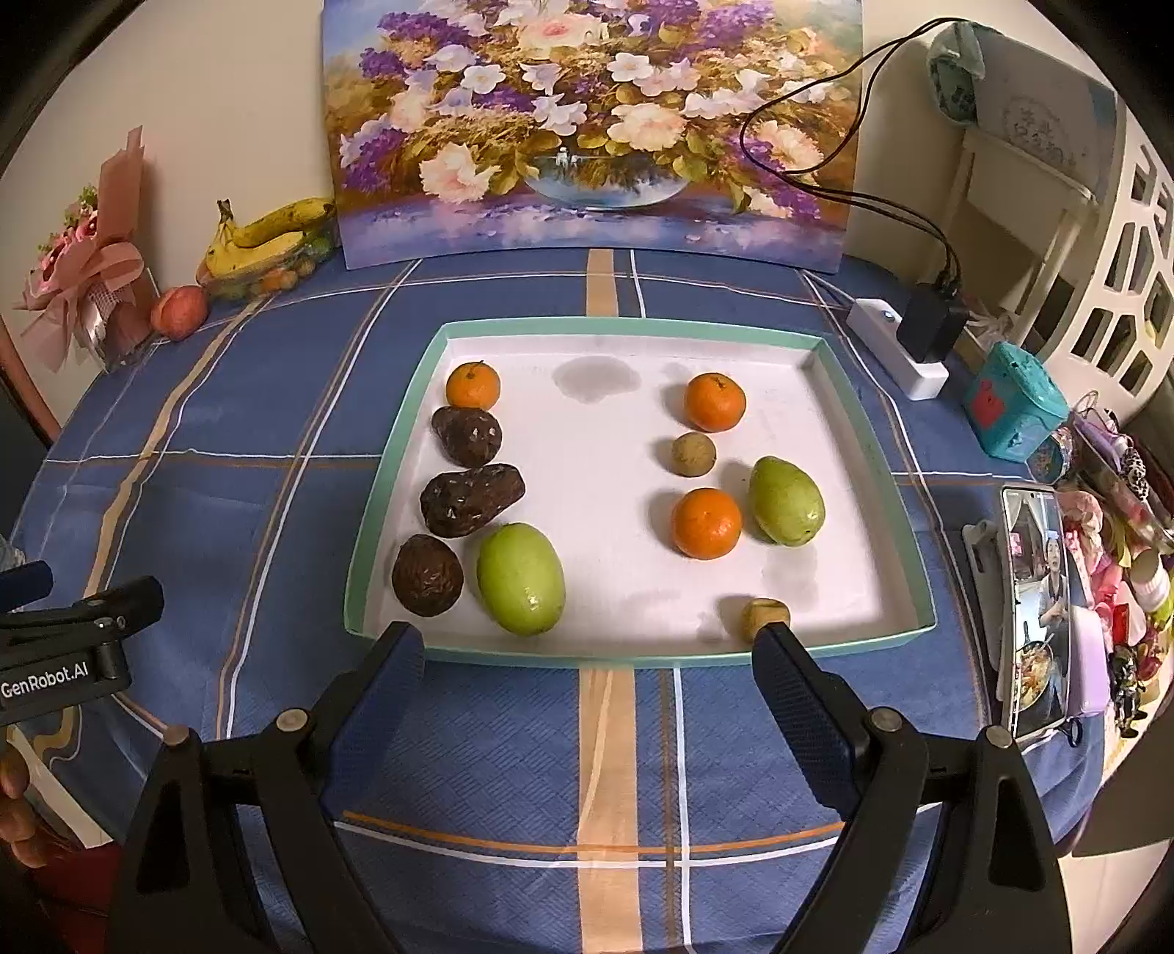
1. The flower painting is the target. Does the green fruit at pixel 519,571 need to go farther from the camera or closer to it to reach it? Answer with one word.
farther
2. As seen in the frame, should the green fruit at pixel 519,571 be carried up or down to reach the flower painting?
up
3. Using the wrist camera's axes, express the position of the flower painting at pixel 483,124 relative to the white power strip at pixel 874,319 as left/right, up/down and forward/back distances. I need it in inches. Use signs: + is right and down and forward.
-14.6, -8.4, -0.1
